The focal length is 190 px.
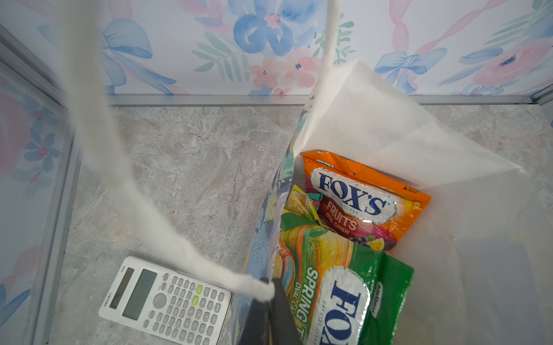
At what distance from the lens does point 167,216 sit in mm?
325

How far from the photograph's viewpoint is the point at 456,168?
0.128 metres

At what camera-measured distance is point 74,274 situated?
285 millimetres

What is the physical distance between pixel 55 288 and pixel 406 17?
672mm

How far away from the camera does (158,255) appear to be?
1.008 ft

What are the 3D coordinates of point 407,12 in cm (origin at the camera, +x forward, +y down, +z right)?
(31.7, -25.2, 22.0)

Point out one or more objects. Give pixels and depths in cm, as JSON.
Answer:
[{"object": "green packet", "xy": [344, 283], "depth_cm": 14.5}, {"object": "orange packet", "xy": [365, 191], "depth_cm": 19.8}]

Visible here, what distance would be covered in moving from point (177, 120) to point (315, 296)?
36.8 cm

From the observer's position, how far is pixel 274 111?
414 mm

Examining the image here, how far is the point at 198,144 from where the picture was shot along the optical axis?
0.369 meters

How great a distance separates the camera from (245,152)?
37.7 centimetres

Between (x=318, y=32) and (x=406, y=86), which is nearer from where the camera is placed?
(x=318, y=32)

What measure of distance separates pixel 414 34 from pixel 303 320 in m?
0.466

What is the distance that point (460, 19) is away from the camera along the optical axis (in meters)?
0.340

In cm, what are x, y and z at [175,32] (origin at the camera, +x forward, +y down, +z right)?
(30.0, -20.9, -15.1)

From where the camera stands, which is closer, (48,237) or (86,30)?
(86,30)

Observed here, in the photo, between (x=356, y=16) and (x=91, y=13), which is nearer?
(x=91, y=13)

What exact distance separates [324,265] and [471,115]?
2.014ft
